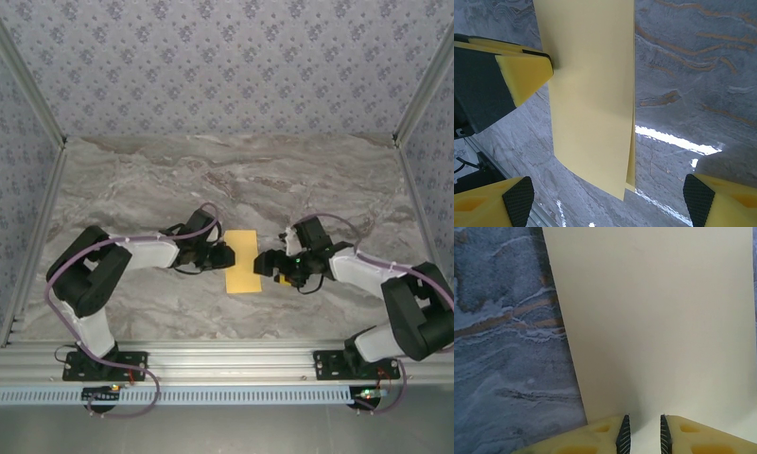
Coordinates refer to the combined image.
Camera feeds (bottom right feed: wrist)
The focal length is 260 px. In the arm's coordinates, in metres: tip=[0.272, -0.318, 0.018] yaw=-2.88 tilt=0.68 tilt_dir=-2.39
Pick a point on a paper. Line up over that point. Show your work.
Paper: pixel (650, 291)
Spot straight below the gripper: (635, 423)
Offset right in the image ~ 0.006 m
Offset up in the image ~ 0.048 m
Image right, in the arm's axes = (cos(yaw), sin(yaw)) = (cos(-2.88), sin(-2.88)) = (-0.966, -0.259)
Image up, in the arm's axes = (-sin(yaw), cos(yaw)) = (0.259, -0.966)
Move = offset right * image right + offset up * image up = 0.006 * (-0.966, -0.259) + 0.048 * (0.259, -0.966) = (0.007, -0.048) m
Target = tip + move = (0.272, -0.318) + (0.007, -0.048) = (0.279, -0.366) m
Length of the move = sqrt(0.007**2 + (-0.048)**2) = 0.049 m
Lined up to begin with (within 0.02 m)? 0.049 >= 0.02, so no
